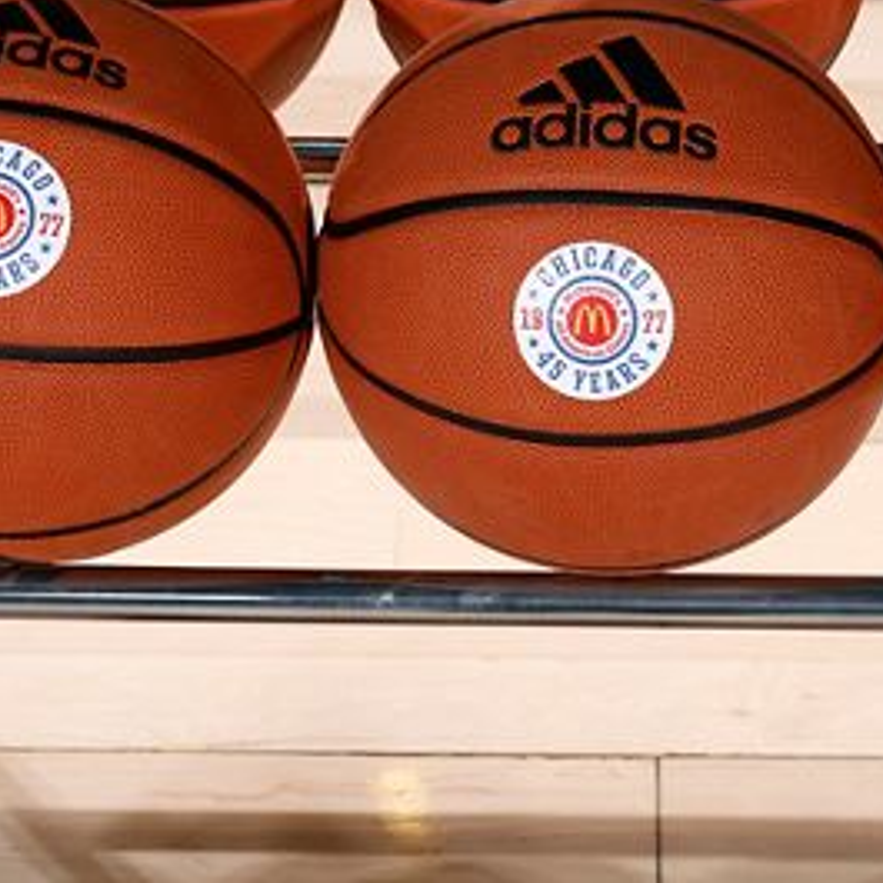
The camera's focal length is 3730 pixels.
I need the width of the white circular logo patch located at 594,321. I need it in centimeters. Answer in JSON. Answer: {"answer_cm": 6.5}
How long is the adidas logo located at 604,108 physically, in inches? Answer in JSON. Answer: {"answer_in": 3.4}
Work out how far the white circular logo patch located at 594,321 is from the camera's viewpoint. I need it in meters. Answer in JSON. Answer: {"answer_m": 1.486}
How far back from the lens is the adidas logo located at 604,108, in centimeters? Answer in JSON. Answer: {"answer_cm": 150.7}
